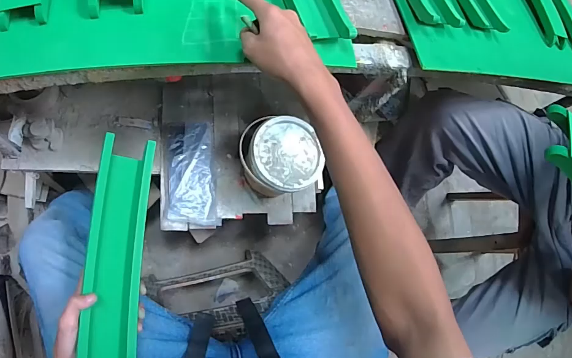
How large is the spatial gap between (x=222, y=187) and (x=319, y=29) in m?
0.37

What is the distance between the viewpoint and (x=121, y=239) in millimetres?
415

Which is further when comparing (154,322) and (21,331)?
(21,331)

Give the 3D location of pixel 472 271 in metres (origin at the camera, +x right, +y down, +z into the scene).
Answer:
(0.680, 0.318, 1.202)

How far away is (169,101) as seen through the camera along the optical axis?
2.341 ft

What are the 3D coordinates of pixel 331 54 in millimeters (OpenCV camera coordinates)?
(61, -152, 452)

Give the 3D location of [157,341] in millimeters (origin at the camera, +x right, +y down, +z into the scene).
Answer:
(-151, 204, 419)

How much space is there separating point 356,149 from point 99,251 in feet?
1.01

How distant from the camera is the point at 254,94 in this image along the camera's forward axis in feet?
2.55

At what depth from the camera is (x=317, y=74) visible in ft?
1.10

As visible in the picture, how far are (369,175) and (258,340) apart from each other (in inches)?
10.83

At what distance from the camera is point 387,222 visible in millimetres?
300

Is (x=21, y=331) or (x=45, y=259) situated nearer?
(x=45, y=259)

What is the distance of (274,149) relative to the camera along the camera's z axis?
0.63 m

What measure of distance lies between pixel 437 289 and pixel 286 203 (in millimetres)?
473

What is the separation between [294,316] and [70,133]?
0.53 metres

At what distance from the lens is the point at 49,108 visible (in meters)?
0.63

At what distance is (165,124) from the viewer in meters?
0.68

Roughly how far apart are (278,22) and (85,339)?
1.254 feet

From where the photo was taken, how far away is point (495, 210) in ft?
4.11
